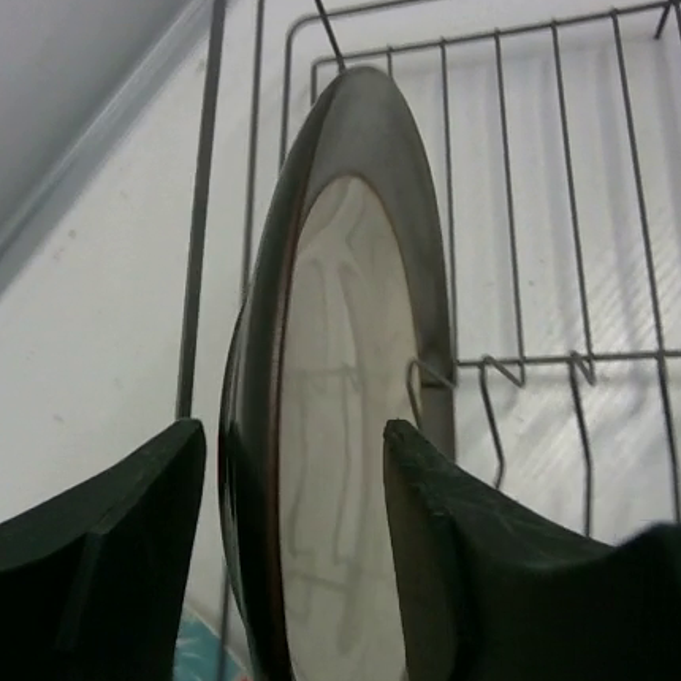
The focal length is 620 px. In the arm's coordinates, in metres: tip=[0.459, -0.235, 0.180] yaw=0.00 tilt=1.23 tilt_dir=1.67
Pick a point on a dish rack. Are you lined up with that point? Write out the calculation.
Dish rack: pixel (615, 379)
Going straight down, the gripper lands at: (290, 432)
Error right in the image ≈ 0.106 m
Error up in the image ≈ 0.054 m
Image right, in the arm's axes = (cos(yaw), sin(yaw)) = (cos(0.00), sin(0.00)) = (1.000, 0.000)
Image up, in the arm's axes = (-sin(yaw), cos(yaw)) = (0.000, 1.000)
Move = error right × image right + error up × image up = 0.106 × (1.000, 0.000) + 0.054 × (0.000, 1.000) = (0.106, 0.054) m
Goal = tip + move = (0.459, -0.235) + (0.106, 0.054) = (0.565, -0.181) m
Length of the move = √(0.106² + 0.054²) = 0.119 m
Lined up (within 0.02 m)? 0.119 ≥ 0.02, so no
